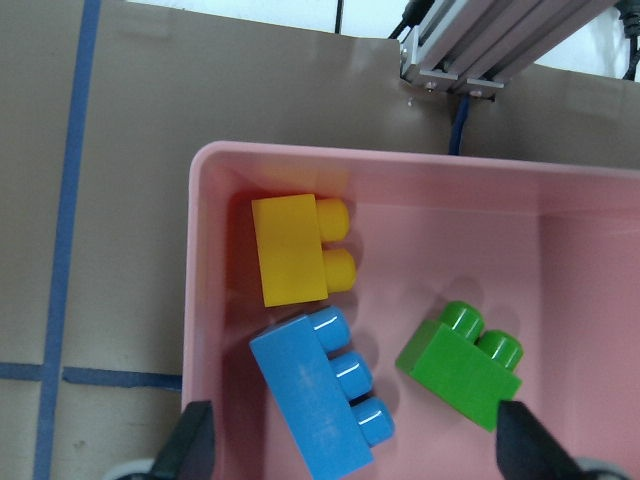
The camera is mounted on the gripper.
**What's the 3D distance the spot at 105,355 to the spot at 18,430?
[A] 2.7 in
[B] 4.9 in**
A

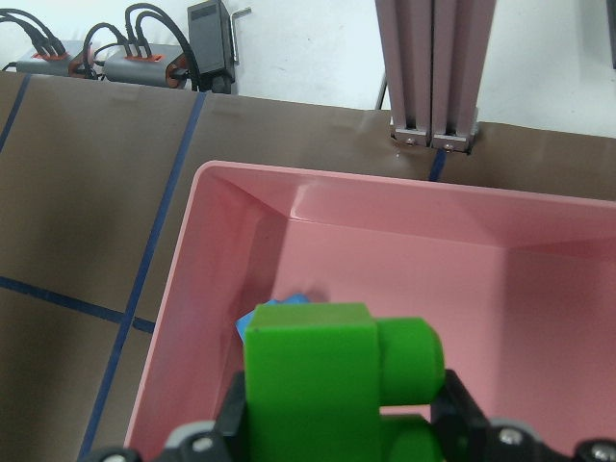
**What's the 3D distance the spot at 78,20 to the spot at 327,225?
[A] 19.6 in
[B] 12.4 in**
A

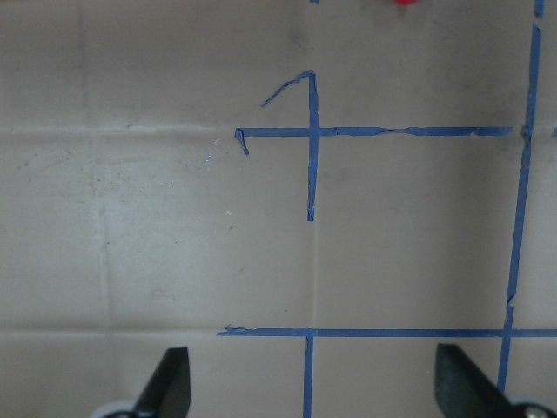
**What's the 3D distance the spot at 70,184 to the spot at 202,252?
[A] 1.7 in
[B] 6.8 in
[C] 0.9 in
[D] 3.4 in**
B

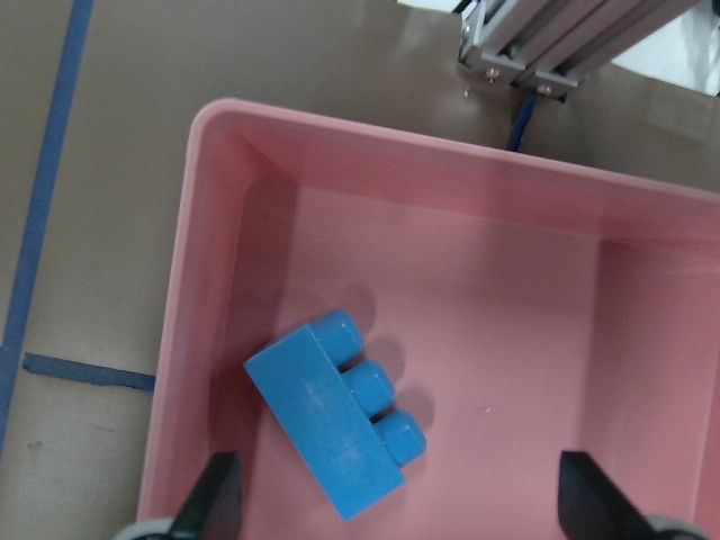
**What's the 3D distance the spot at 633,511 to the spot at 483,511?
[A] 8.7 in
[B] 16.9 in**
A

